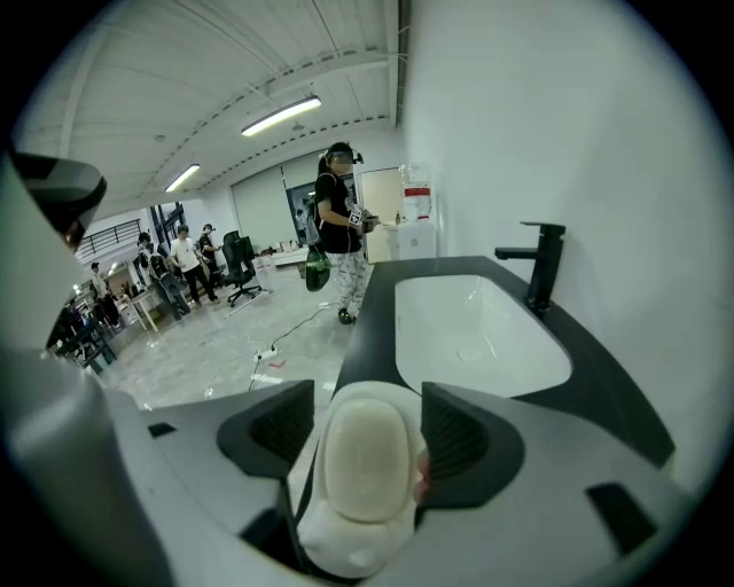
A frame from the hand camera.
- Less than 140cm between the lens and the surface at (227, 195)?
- nope
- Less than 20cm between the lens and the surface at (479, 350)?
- nope
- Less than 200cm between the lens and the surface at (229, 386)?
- yep
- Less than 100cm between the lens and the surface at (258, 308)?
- nope
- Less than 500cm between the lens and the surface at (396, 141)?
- yep
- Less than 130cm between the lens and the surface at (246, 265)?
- nope
